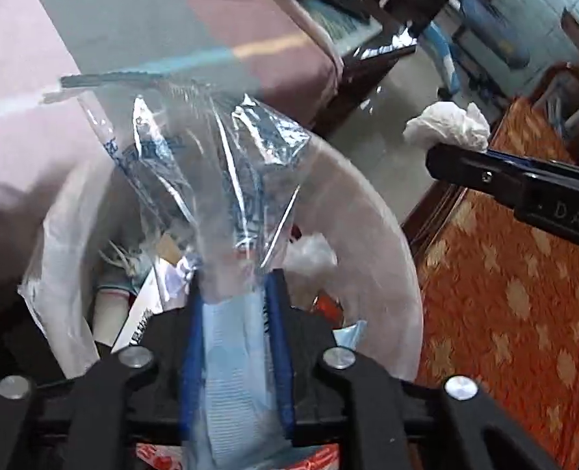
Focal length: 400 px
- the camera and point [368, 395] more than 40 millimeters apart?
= yes
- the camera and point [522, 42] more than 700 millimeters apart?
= yes
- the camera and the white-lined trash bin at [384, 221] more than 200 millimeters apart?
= yes
